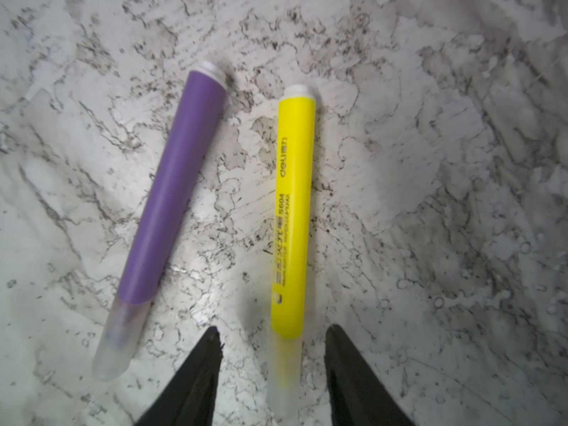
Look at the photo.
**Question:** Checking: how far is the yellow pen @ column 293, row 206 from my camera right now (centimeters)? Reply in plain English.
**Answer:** The range from the camera to the yellow pen @ column 293, row 206 is 9.6 centimeters.

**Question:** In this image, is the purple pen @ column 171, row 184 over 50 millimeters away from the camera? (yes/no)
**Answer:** yes

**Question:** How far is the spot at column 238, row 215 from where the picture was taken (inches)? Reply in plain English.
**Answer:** The distance between the lens and the spot at column 238, row 215 is 4.3 inches.

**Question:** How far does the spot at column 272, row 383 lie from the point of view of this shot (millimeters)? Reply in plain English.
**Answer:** Looking through the camera, the spot at column 272, row 383 is about 120 millimeters away.

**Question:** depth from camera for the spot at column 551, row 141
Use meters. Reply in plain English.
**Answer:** The spot at column 551, row 141 sits 0.112 meters from the camera.

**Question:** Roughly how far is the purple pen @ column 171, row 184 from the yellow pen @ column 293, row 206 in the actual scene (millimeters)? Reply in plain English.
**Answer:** The vector from the purple pen @ column 171, row 184 to the yellow pen @ column 293, row 206 has a length of 50 millimeters.

